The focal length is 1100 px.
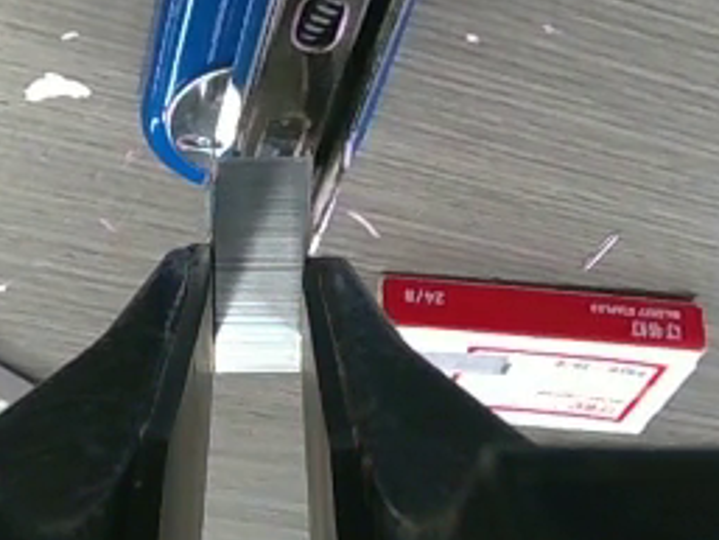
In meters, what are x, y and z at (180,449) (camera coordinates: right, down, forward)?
(-0.015, 0.014, 0.090)

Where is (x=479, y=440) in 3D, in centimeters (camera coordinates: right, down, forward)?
(0.9, 1.3, 8.5)

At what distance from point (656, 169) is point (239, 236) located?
0.095m

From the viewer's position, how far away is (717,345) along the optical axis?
0.257m

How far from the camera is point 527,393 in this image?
0.248 meters

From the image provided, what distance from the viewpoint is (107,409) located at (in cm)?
9.0

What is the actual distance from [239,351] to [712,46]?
0.091 metres

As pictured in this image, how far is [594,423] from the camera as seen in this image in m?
0.262

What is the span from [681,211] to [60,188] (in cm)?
11.6

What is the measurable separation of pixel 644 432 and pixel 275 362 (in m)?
0.170

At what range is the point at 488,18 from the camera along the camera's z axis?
0.168 meters

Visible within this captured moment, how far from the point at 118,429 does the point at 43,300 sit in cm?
15.1

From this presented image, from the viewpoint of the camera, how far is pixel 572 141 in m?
0.194

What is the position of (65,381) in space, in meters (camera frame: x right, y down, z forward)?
(-0.026, 0.010, 0.096)

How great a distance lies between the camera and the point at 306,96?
0.134 meters

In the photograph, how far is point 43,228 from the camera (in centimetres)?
20.7

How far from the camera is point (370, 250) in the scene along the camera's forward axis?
0.219 meters
